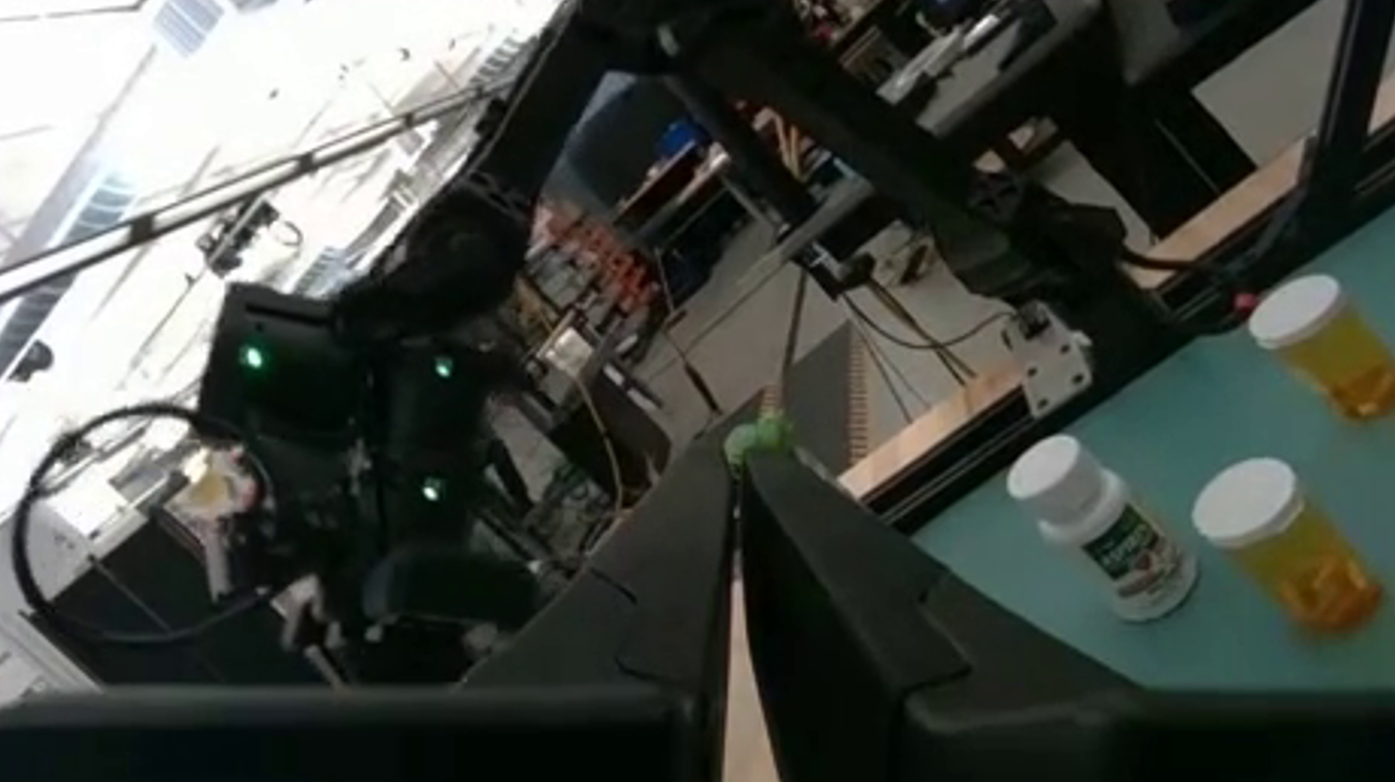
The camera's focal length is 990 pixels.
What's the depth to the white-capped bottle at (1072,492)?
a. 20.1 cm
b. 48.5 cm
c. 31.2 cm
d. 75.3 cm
b. 48.5 cm
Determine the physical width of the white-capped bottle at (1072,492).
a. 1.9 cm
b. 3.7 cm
b. 3.7 cm
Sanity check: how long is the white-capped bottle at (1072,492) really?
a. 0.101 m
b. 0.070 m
a. 0.101 m
